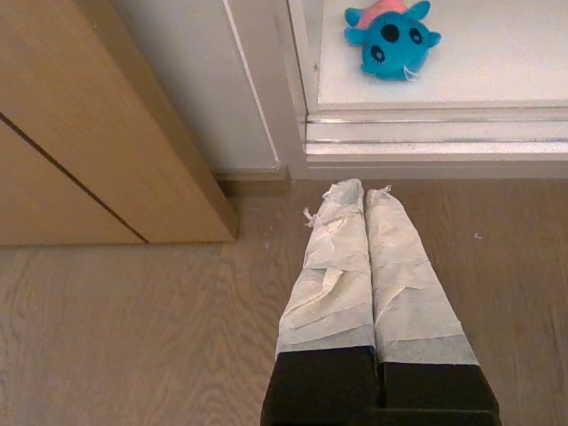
Camera distance of the brown wooden side panel at (11,113) (inches)? Round it.
Answer:
Around 18in.
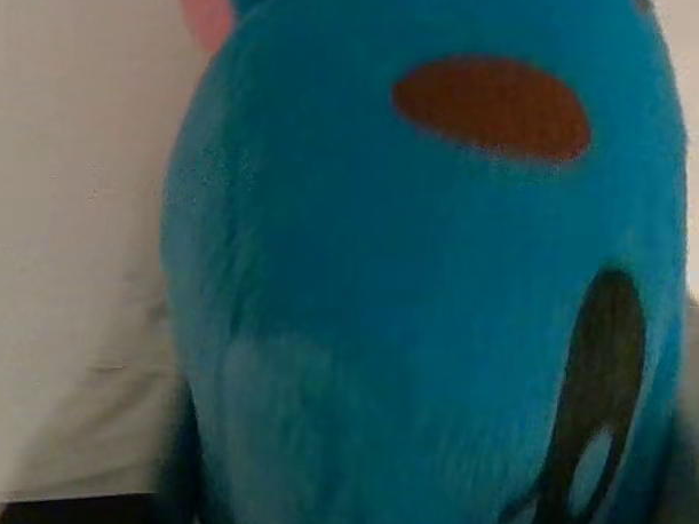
Camera distance of the point at (144,116) (inches)? Round it.
Answer:
Around 7in.
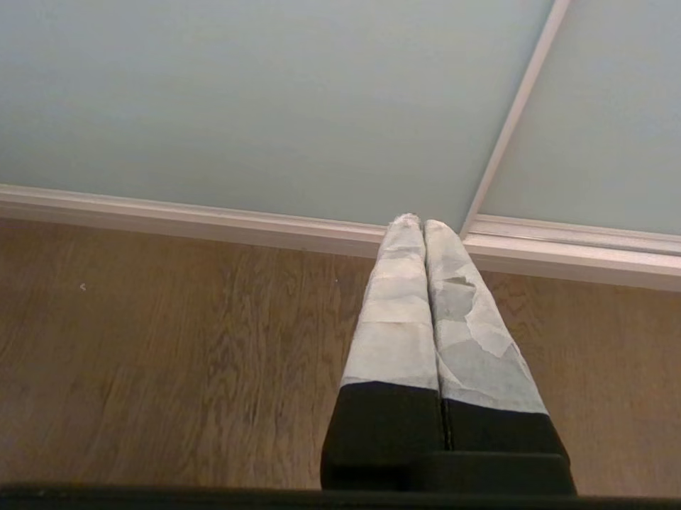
Camera distance of the point at (567,397) (inches)? Round it.
Answer:
Around 25in.
